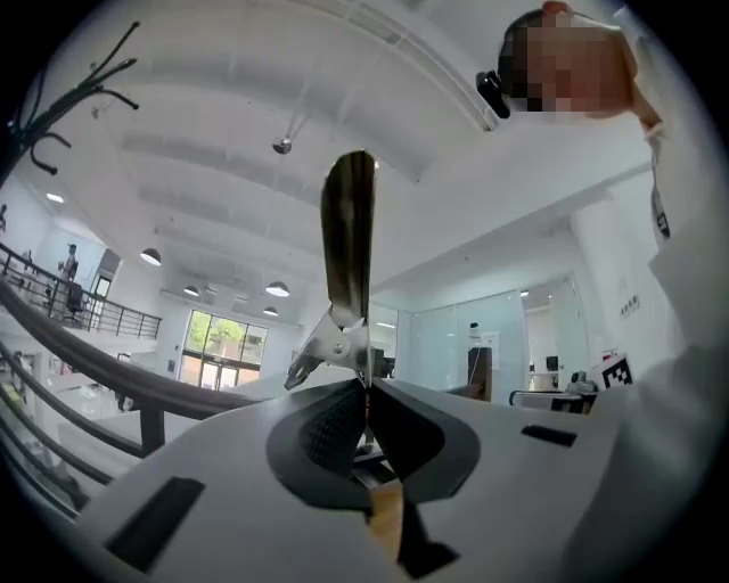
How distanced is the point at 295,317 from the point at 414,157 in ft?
21.930

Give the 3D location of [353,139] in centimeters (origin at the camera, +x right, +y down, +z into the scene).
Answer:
(-14.3, -197.7, 173.5)

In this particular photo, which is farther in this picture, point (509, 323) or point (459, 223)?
point (509, 323)

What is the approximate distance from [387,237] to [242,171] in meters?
2.832

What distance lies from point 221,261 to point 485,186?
6.740 metres

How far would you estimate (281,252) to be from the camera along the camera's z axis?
4.320 meters

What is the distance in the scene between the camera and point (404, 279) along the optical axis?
7.363 ft

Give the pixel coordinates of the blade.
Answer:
(347, 233)

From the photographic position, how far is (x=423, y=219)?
1.971m

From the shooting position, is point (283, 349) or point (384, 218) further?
point (283, 349)

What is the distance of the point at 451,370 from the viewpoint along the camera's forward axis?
3204 millimetres

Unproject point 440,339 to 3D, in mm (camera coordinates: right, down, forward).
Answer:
(1698, 1026, 3612)

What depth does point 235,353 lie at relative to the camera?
5874mm

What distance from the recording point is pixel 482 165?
1325mm

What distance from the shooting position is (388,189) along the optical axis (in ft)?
8.186

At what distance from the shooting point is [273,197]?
279.8cm

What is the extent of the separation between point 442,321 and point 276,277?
5.304 m

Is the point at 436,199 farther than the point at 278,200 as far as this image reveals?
No
